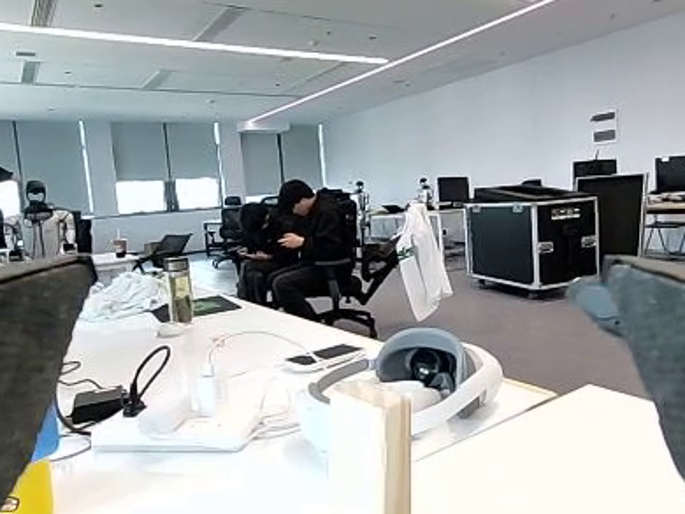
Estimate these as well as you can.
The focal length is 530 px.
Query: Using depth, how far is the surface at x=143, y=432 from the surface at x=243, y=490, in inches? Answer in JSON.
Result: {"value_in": 7.3}
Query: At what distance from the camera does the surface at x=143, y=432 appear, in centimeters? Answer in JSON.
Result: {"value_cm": 71.7}
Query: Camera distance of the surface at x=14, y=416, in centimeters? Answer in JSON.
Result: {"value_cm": 6.9}
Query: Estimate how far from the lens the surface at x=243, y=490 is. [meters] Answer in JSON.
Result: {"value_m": 0.615}
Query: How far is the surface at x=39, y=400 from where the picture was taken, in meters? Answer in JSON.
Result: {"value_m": 0.075}
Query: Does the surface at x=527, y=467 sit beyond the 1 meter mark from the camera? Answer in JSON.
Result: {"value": false}
